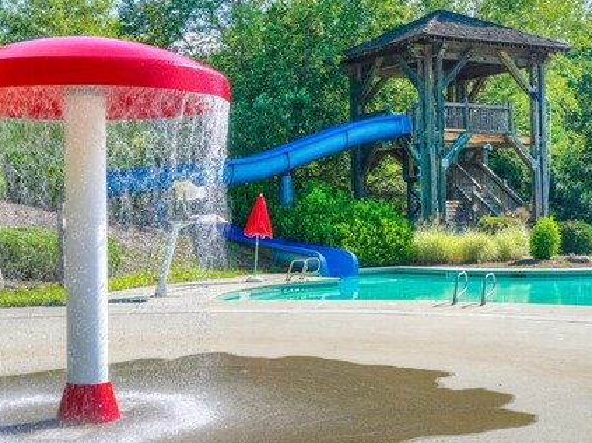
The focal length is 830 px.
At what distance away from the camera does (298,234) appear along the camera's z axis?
24323 millimetres

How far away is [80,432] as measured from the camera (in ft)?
19.9

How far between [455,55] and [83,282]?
2166cm

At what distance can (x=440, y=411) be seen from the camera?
6695 mm

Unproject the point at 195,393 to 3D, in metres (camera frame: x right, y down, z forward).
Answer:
(-0.92, 1.56, 7.47)

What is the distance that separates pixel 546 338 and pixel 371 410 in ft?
13.9

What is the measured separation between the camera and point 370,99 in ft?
101

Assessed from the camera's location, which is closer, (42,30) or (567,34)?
(42,30)

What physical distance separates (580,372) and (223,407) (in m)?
3.62

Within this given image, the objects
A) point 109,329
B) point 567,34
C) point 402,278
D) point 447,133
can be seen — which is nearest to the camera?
point 109,329

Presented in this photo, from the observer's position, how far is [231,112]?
2883 centimetres

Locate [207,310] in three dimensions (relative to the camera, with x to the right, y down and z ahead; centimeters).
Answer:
(-141, 144, 1321)

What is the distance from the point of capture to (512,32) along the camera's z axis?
26909 millimetres

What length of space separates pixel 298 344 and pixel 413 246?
13.4 metres

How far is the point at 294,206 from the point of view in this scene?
25429mm

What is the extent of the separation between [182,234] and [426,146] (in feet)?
26.0

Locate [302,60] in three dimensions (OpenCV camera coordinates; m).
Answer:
(0.24, -5.68, 29.34)

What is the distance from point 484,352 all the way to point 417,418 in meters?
3.16

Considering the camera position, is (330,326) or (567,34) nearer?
(330,326)

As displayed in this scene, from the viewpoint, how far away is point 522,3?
115 feet

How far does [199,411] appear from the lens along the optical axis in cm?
673

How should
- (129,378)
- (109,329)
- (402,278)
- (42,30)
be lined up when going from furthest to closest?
(42,30) → (402,278) → (109,329) → (129,378)

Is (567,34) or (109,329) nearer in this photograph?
(109,329)
